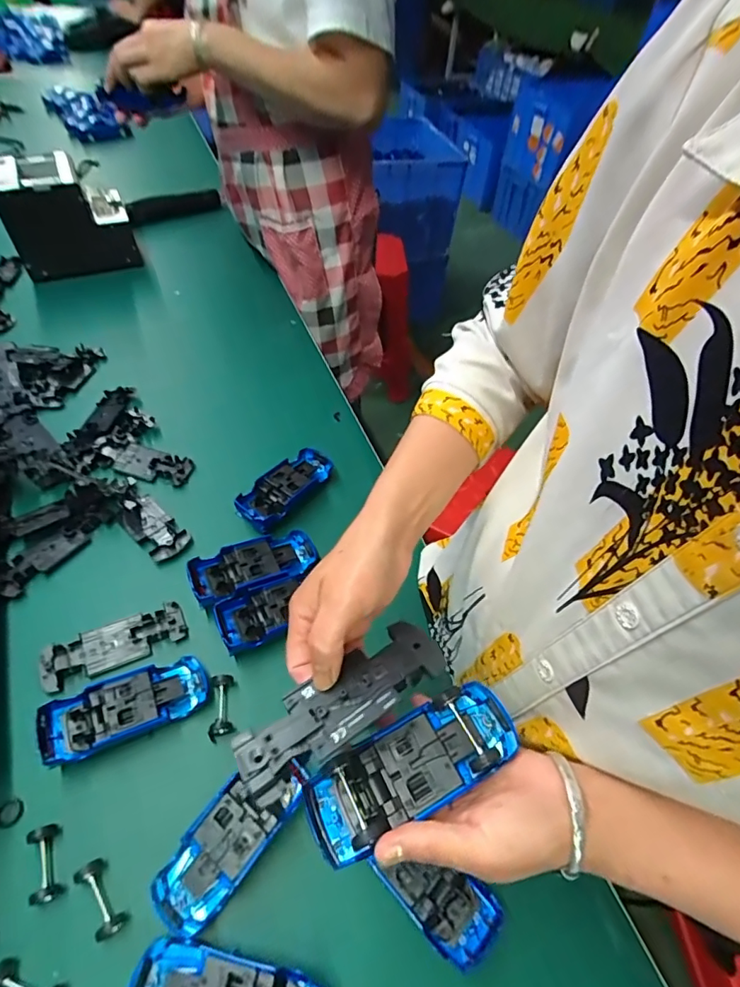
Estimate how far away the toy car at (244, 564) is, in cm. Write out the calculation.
Edge pixels: (191, 587), (313, 543)
Real size: about 13.5 cm
Apparent size = sqrt((313 - 191)^2 + (587 - 543)^2) = 130 px
Focal length: about 500 px
Depth = focal length * real size / apparent size = 500 * 13.5 / 130 = 51.9 cm
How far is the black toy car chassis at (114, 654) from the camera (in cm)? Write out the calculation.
Edge pixels: (40, 674), (184, 617)
Real size: about 14.7 cm
Apparent size = sqrt((184 - 40)^2 + (674 - 617)^2) = 155 px
Depth = focal length * real size / apparent size = 500 * 14.7 / 155 = 47.4 cm
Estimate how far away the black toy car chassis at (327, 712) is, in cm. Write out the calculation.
Edge pixels: (242, 784), (431, 638)
Real size: about 13.8 cm
Apparent size = sqrt((431 - 242)^2 + (784 - 638)^2) = 239 px
Depth = focal length * real size / apparent size = 500 * 13.8 / 239 = 28.9 cm
